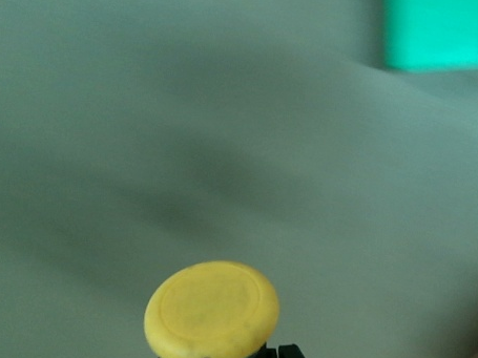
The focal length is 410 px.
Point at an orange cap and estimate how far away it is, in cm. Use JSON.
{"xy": [212, 313], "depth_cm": 12.8}
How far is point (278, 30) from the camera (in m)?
0.277
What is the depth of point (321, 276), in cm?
33.3
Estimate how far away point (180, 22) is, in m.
0.288
